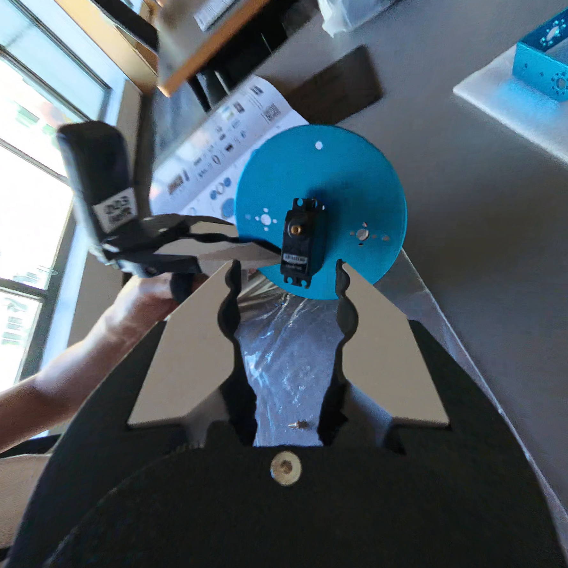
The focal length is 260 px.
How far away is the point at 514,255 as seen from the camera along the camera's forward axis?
17.4cm

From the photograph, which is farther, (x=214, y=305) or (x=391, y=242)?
(x=391, y=242)

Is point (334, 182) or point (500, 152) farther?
point (500, 152)

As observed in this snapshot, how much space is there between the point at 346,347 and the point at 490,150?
241mm

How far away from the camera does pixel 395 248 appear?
0.546 ft

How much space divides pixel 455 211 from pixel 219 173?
34.3 centimetres

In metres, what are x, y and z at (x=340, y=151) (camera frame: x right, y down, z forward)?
(0.034, -0.078, 0.152)

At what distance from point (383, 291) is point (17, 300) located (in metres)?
2.293

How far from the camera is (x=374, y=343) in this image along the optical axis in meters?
0.081

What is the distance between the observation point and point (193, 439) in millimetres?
65

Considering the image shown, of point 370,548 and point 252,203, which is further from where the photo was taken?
point 252,203

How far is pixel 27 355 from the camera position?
5.079 ft

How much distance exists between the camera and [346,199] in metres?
0.164

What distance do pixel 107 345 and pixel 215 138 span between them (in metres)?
0.363

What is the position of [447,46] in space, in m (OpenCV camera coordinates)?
(0.180, -0.260, 0.284)

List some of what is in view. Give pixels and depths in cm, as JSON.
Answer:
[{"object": "black servo", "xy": [301, 240], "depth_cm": 15.3}]

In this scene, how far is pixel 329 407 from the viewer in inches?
7.73

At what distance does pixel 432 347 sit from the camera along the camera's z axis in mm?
79
